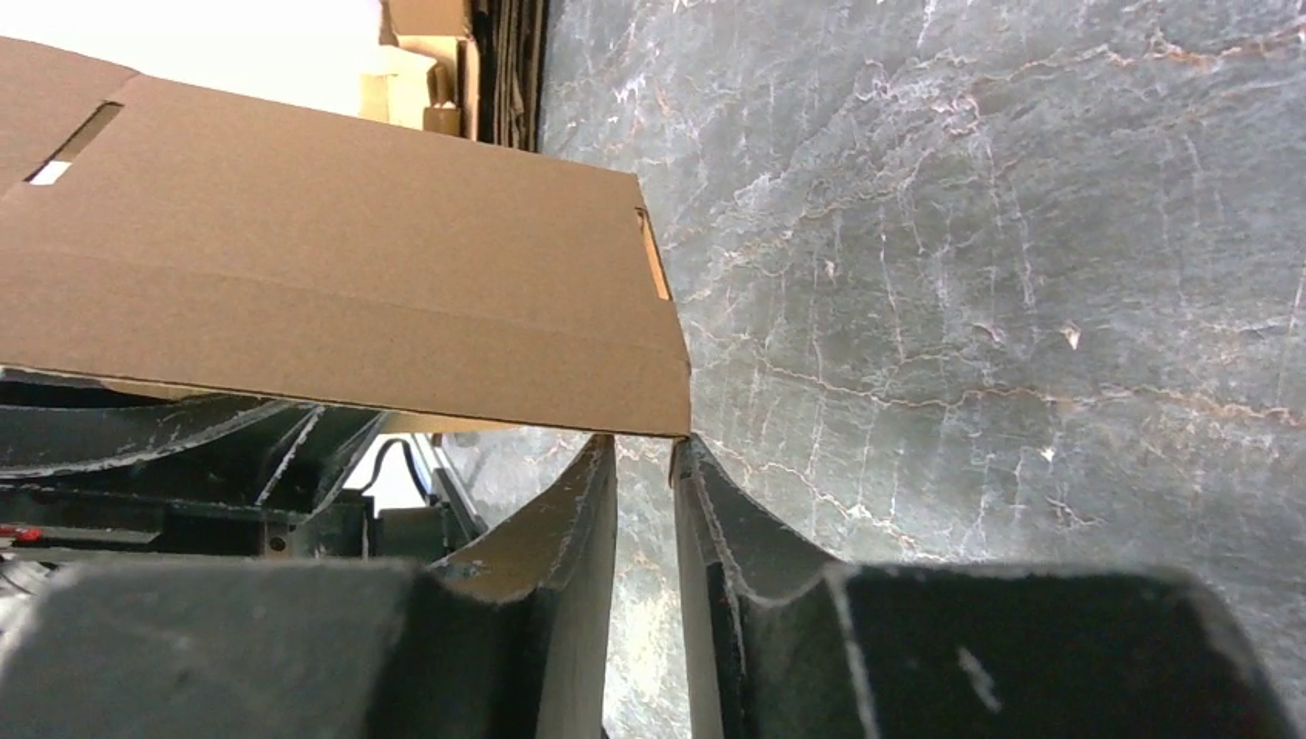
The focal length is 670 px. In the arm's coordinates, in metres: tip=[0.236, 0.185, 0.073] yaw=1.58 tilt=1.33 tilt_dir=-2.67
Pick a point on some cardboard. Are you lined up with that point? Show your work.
Cardboard: at (265, 247)
Spot straight below the gripper: (857, 452)
Gap right in the image ~ -0.006 m
Gap up in the image ~ 0.036 m
Image right, in the arm's axes = (cos(yaw), sin(yaw)) = (cos(1.58), sin(1.58)) = (-0.009, 1.000)
Image up, in the arm's axes = (-sin(yaw), cos(yaw)) = (-1.000, -0.009)
Move = gap right * image right + gap up * image up = -0.006 * (-0.009, 1.000) + 0.036 * (-1.000, -0.009) = (-0.036, -0.006) m
Target = tip + move = (0.236, 0.185) + (-0.036, -0.006) = (0.200, 0.179) m
Distance to move = sqrt((-0.036)**2 + (-0.006)**2) = 0.036 m
Lined up (within 0.02 m)? 0.036 >= 0.02, so no
